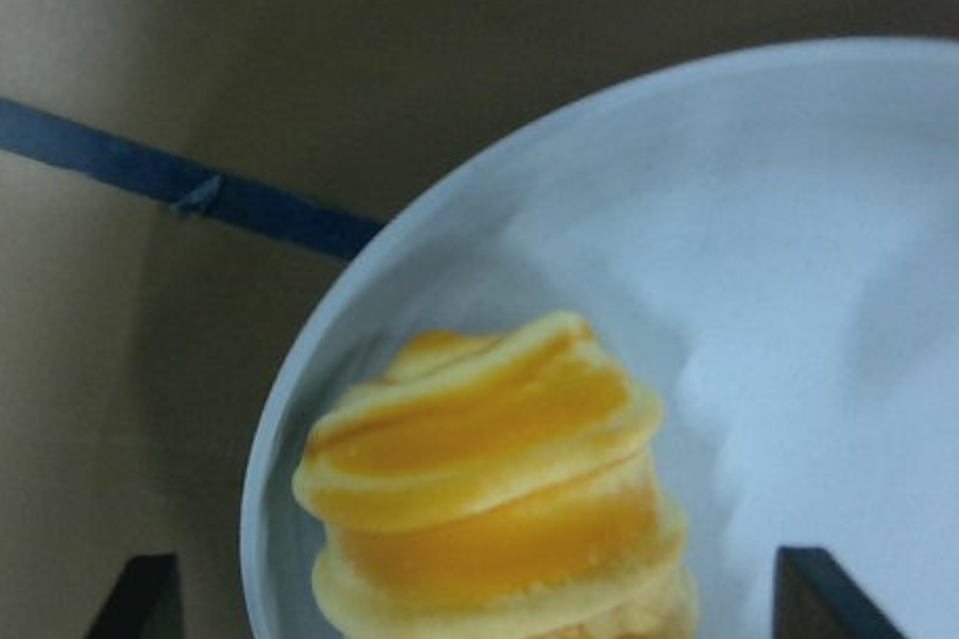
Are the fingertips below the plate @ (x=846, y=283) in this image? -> Yes.
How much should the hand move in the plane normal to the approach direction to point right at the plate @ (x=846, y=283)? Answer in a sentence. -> To center the plate @ (x=846, y=283) on the tool axis, the gripper moves 7.1 centimeters to the right and 4.5 centimeters up.
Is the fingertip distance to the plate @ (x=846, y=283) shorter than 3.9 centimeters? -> no
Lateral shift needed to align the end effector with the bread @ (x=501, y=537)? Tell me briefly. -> For the bread @ (x=501, y=537): 0.5 centimeters to the right.
